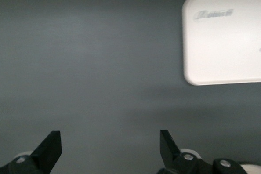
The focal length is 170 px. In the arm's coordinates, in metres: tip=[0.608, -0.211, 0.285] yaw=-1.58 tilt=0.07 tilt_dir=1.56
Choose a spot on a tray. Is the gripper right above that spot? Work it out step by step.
Tray: pixel (224, 35)
Going straight down, the gripper lands at: (125, 90)
Gap right in the picture ~ 0.247 m
Gap up in the picture ~ 0.136 m
Picture right, in the arm's axes = (cos(yaw), sin(yaw)) = (cos(-1.58), sin(-1.58)) = (-0.009, -1.000)
Picture up, in the arm's axes = (-sin(yaw), cos(yaw)) = (1.000, -0.009)
Move = gap right * picture right + gap up * picture up = 0.247 * (-0.009, -1.000) + 0.136 * (1.000, -0.009) = (0.134, -0.248) m
New position = tip + move = (0.608, -0.211) + (0.134, -0.248) = (0.742, -0.459) m
Length of the move = sqrt(0.134**2 + (-0.248)**2) = 0.282 m
Lined up (within 0.02 m)? 0.282 >= 0.02, so no
